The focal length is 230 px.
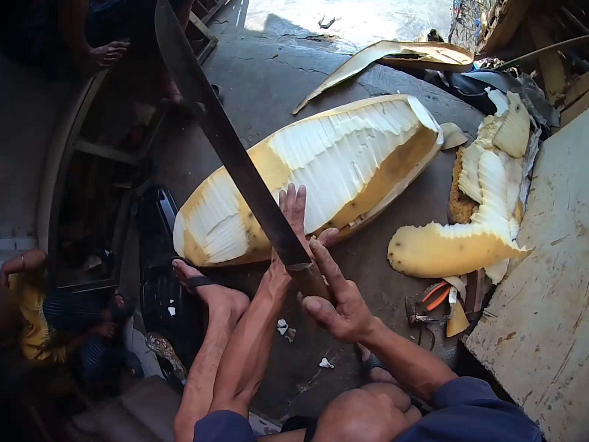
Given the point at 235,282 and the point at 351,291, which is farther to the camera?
the point at 235,282

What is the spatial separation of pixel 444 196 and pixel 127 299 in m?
1.18

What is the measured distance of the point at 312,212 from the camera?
0.48 metres

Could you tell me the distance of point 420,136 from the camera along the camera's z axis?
0.38m

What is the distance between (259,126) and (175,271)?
0.48 m

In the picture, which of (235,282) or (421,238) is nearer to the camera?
(421,238)

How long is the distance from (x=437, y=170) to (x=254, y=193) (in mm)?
501

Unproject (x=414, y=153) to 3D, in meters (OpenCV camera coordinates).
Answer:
(0.233, -0.135, 0.396)

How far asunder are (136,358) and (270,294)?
940 mm

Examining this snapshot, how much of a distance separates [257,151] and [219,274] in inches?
12.98

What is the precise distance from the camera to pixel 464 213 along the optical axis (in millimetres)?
451

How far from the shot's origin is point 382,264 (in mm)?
518

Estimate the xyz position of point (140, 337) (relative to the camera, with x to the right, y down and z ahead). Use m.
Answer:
(-0.680, 0.497, 0.746)

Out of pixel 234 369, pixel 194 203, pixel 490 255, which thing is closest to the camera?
pixel 234 369

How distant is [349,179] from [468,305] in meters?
0.45

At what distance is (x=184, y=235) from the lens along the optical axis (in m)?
0.57

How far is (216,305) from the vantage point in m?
0.52

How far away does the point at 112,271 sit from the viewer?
2.528 feet

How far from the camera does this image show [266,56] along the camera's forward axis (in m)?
0.65

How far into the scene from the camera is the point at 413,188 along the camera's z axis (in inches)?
20.48

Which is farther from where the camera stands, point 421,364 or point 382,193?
point 382,193

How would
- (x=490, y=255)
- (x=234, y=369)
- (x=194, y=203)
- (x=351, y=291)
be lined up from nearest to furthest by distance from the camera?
(x=351, y=291)
(x=234, y=369)
(x=490, y=255)
(x=194, y=203)

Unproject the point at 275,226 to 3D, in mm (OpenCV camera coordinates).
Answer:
(-18, 5, 220)
